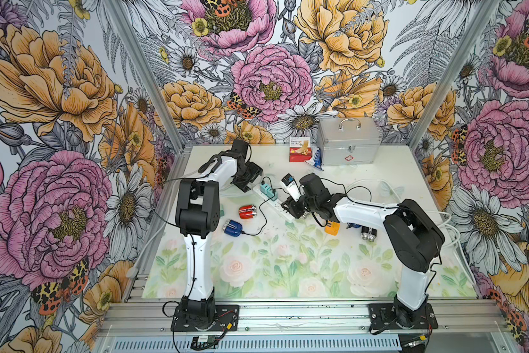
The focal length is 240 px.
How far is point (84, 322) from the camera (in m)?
0.682
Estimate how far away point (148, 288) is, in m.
0.815
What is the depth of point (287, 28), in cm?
85.7
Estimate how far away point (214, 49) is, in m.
0.907
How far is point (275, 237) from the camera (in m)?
0.926
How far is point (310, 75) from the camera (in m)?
0.987
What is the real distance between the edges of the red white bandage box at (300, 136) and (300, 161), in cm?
14.7
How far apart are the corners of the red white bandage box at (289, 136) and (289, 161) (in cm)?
14.0
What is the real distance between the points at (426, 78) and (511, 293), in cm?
79.8
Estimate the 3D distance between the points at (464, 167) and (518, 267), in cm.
35.8
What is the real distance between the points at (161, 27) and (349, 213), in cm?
88.2
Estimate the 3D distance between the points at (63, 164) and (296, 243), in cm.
73.3
